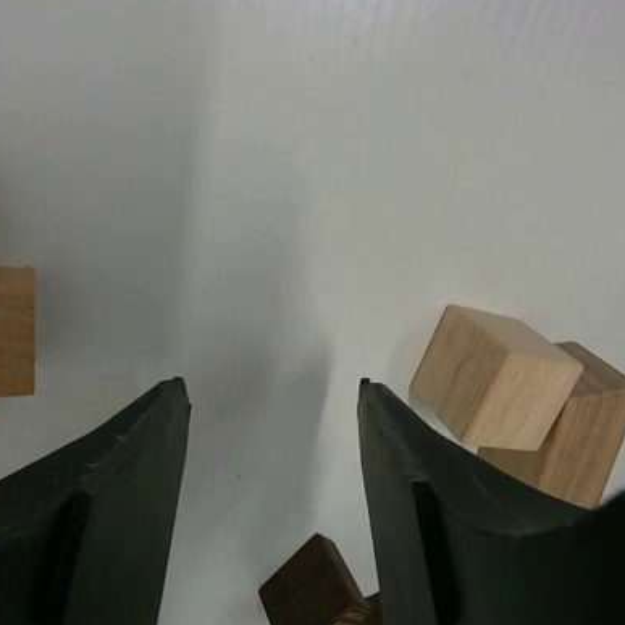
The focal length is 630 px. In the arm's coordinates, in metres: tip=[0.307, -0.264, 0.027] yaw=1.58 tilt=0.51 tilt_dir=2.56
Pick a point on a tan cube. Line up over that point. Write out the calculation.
Tan cube: pixel (574, 464)
Spot straight below the gripper: (247, 354)
Gap right in the image ≈ 0.096 m
Gap up in the image ≈ -0.043 m
Image right, in the arm's axes = (cos(yaw), sin(yaw)) = (cos(1.58), sin(1.58)) = (-0.009, 1.000)
Image up, in the arm's axes = (-sin(yaw), cos(yaw)) = (-1.000, -0.009)
Move = gap right · image right + gap up · image up = 0.096 · (-0.009, 1.000) + (-0.043) · (-1.000, -0.009) = (0.042, 0.096) m
New position = tip + move = (0.307, -0.264) + (0.042, 0.096) = (0.349, -0.168) m
Length of the move = √(0.042² + 0.096²) = 0.105 m
Lined up before moving (within 0.02 m)? 0.105 ≥ 0.02, so no
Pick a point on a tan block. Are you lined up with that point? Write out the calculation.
Tan block: pixel (491, 377)
Spot straight below the gripper: (247, 354)
Gap right in the image ≈ 0.060 m
Gap up in the image ≈ -0.005 m
Image right, in the arm's axes = (cos(yaw), sin(yaw)) = (cos(1.58), sin(1.58)) = (-0.009, 1.000)
Image up, in the arm's axes = (-sin(yaw), cos(yaw)) = (-1.000, -0.009)
Move = gap right · image right + gap up · image up = 0.060 · (-0.009, 1.000) + (-0.005) · (-1.000, -0.009) = (0.004, 0.060) m
New position = tip + move = (0.307, -0.264) + (0.004, 0.060) = (0.311, -0.204) m
Length of the move = √(0.004² + 0.060²) = 0.060 m
Lined up (within 0.02 m)? 0.060 ≥ 0.02, so no
